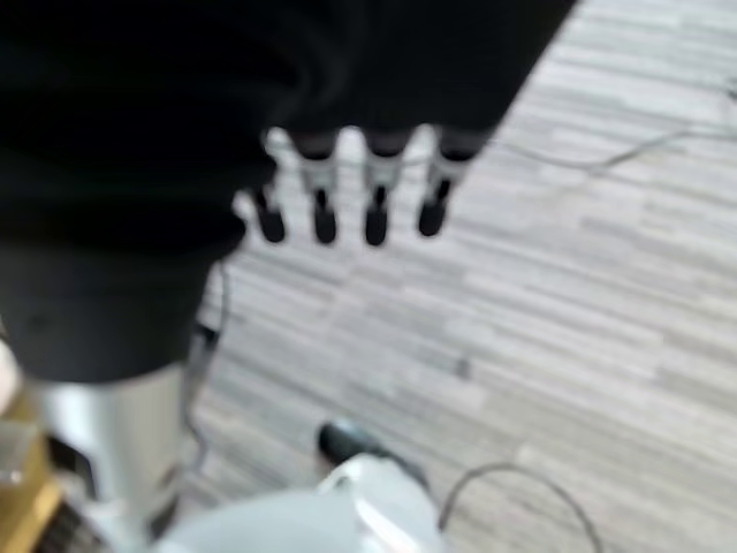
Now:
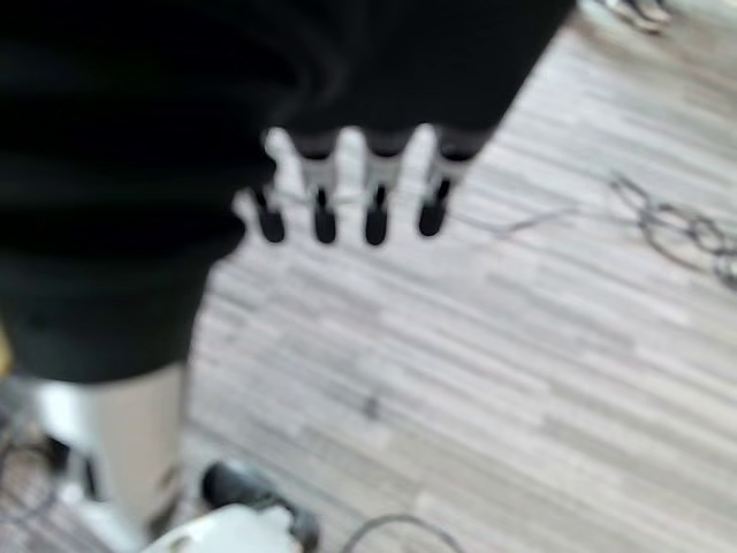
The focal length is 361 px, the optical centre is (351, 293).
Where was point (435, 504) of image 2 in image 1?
[538, 458]
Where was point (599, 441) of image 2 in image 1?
[722, 391]
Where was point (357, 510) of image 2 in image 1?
[458, 462]
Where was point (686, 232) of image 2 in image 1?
out of view
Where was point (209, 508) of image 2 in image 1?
[327, 460]
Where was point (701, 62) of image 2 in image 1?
out of view
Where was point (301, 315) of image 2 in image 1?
[384, 284]
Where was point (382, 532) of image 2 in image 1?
[485, 482]
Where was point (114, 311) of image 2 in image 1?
on the gripper
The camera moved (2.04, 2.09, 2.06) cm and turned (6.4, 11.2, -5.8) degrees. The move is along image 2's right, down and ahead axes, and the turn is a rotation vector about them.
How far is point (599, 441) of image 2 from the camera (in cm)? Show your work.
Match in image 1: (722, 391)
Lens distortion: small
Corrected for the turn = (722, 391) rotated by (-6.4, -11.2, 5.8) degrees = (599, 447)
Shift in y = 447 − 441 = 6 px, too small to triangulate
Depth by eye ≈ 62.4 cm
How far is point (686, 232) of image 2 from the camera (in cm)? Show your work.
Match in image 1: out of view, so can't triangulate
Depth by eye ≈ 89.6 cm
